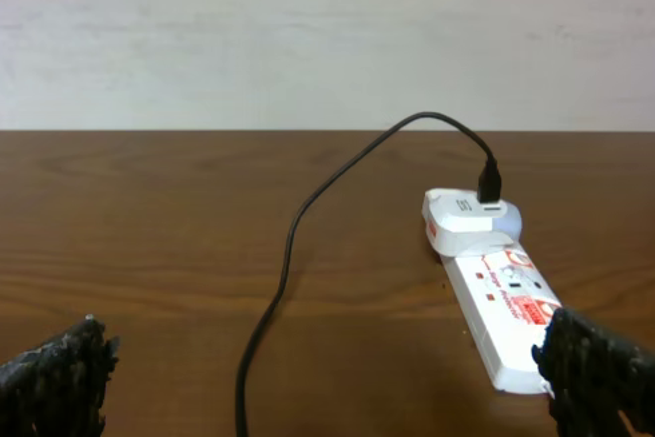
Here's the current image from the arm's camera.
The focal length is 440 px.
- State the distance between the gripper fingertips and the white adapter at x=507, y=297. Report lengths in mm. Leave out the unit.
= 247
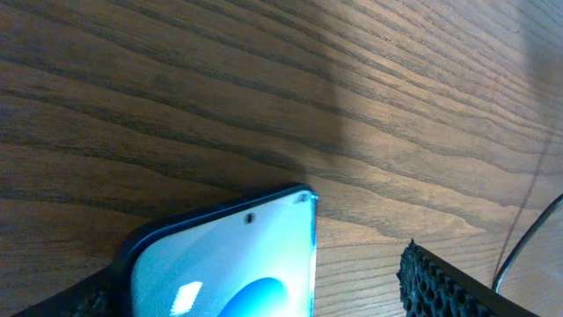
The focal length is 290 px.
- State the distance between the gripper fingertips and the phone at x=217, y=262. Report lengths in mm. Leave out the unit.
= 21
